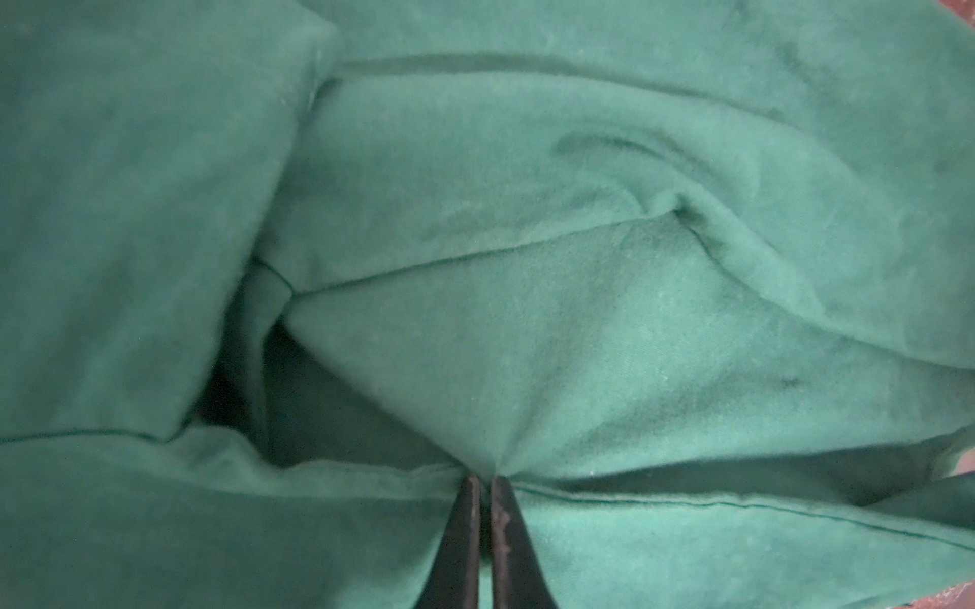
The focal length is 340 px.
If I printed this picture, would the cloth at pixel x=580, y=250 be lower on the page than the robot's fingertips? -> no
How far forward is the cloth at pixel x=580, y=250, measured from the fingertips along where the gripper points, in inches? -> 1.6 inches
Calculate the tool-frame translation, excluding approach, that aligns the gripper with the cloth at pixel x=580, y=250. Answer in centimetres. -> right: 3.1 centimetres; up: 5.3 centimetres
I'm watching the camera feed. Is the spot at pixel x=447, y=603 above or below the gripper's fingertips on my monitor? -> below
